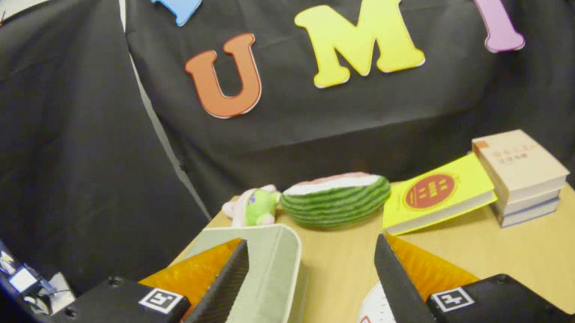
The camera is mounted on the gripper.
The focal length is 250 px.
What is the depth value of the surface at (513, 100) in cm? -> Its depth is about 54.8 cm.
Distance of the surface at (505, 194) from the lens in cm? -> Looks like 35.8 cm.
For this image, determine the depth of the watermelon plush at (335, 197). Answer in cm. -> Depth: 57.4 cm.
